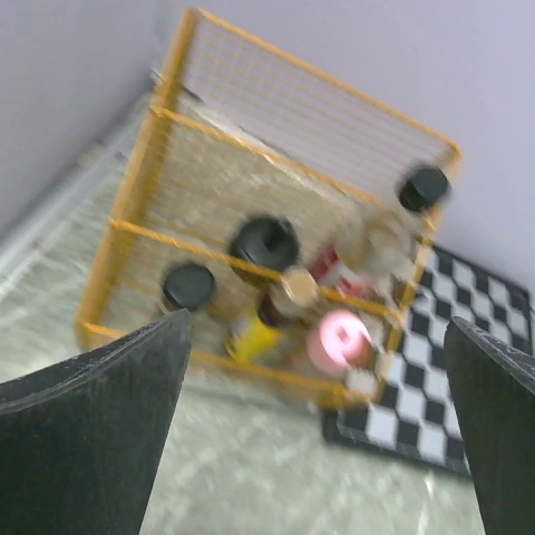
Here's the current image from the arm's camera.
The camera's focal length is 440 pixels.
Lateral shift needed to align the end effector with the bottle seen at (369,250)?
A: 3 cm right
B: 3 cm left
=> A
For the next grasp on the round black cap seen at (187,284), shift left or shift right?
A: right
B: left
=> B
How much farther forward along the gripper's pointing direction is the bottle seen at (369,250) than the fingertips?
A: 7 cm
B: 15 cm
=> B
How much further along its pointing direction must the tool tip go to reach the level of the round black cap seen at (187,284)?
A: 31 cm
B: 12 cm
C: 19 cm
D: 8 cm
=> B
